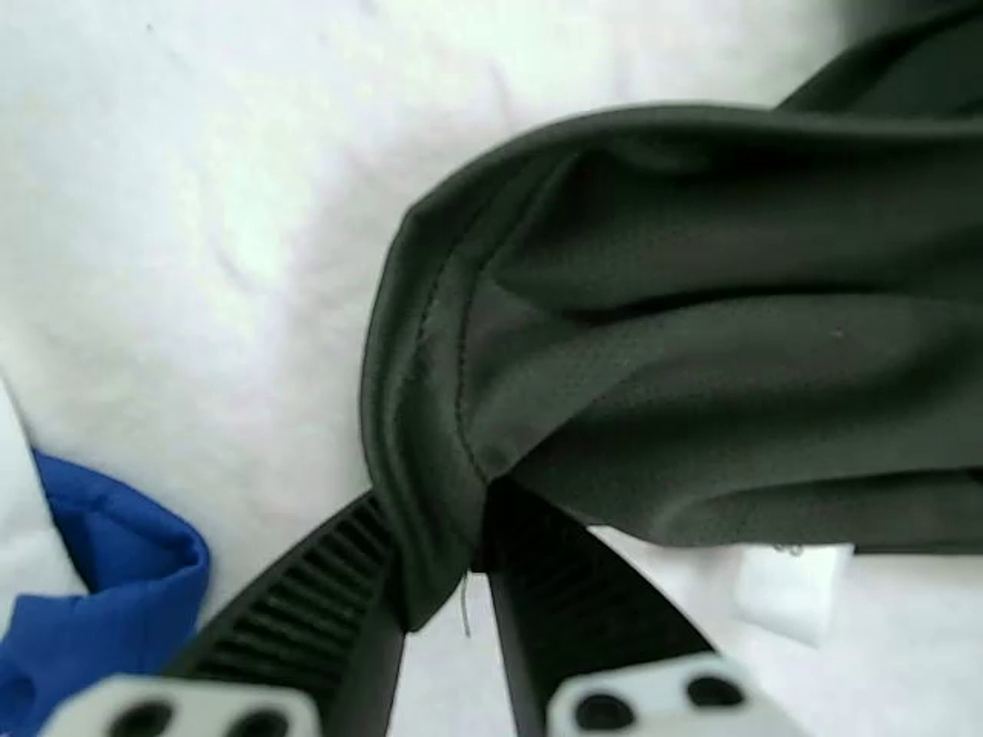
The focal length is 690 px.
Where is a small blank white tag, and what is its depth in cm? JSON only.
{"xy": [787, 582], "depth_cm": 12.6}
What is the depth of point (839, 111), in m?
0.10
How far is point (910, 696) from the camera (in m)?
0.13
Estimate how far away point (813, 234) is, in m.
0.10
